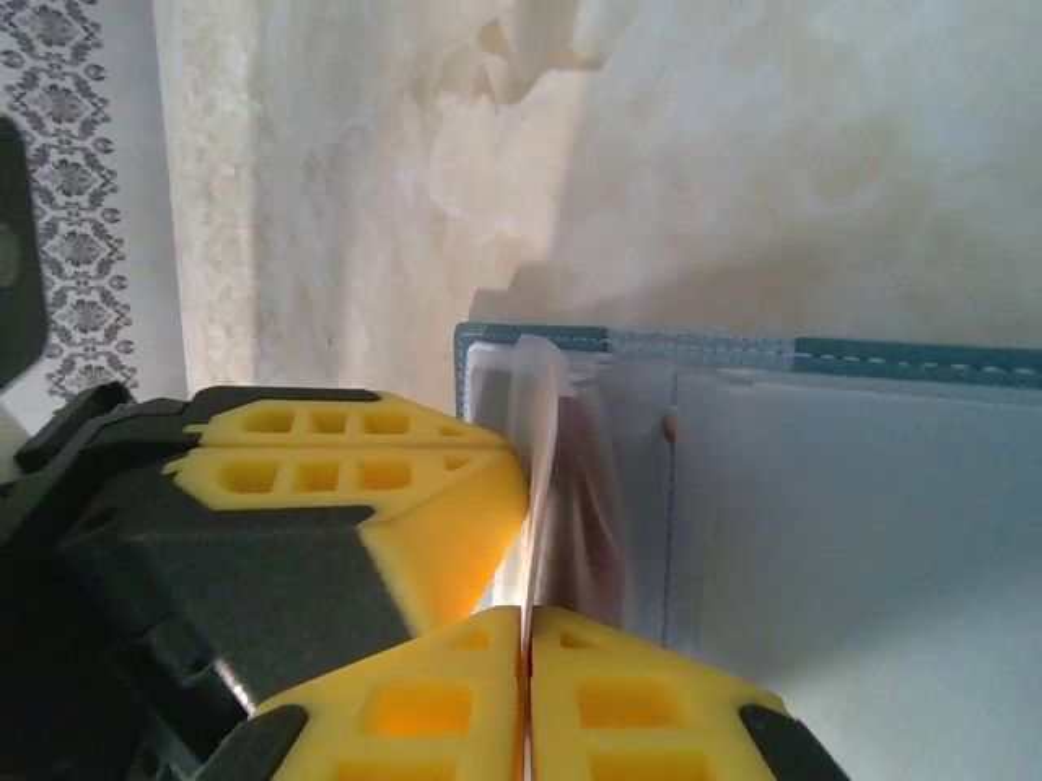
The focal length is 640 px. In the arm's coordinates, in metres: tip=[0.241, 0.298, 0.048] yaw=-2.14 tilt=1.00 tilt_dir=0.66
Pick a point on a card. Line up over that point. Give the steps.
Card: at (546, 472)
Spot straight below the gripper: (683, 580)
Offset right in the image ≈ -0.025 m
Offset up in the image ≈ 0.016 m
Image right, in the arm's axes = (cos(yaw), sin(yaw)) = (cos(-2.14), sin(-2.14)) = (-0.539, -0.842)
Image up, in the arm's axes = (-sin(yaw), cos(yaw)) = (0.842, -0.539)
Move = offset right × image right + offset up × image up = -0.025 × (-0.539, -0.842) + 0.016 × (0.842, -0.539) = (0.027, 0.012) m
Goal = tip + move = (0.241, 0.298) + (0.027, 0.012) = (0.268, 0.310) m
Length of the move = √(0.027² + 0.012²) = 0.030 m
Already lined up (within 0.02 m)? 0.030 ≥ 0.02, so no
